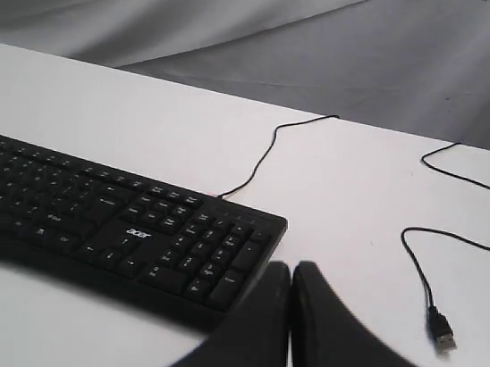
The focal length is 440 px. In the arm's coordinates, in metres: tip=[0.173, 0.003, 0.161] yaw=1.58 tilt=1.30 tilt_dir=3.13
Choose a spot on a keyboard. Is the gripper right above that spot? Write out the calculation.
Keyboard: at (180, 253)
Going straight down, the gripper lands: below the image
Offset right in the image ≈ -0.073 m
Offset up in the image ≈ 0.195 m
Image right, in the arm's axes = (cos(yaw), sin(yaw)) = (cos(1.58), sin(1.58)) = (-0.009, 1.000)
Image up, in the arm's axes = (-sin(yaw), cos(yaw)) = (-1.000, -0.009)
Move = offset right × image right + offset up × image up = -0.073 × (-0.009, 1.000) + 0.195 × (-1.000, -0.009) = (-0.194, -0.075) m
Goal = tip + move = (0.173, 0.003) + (-0.194, -0.075) = (-0.021, -0.072) m
Length of the move = √((-0.194)² + (-0.075)²) = 0.208 m
Lined up (within 0.02 m)? 0.208 ≥ 0.02, so no
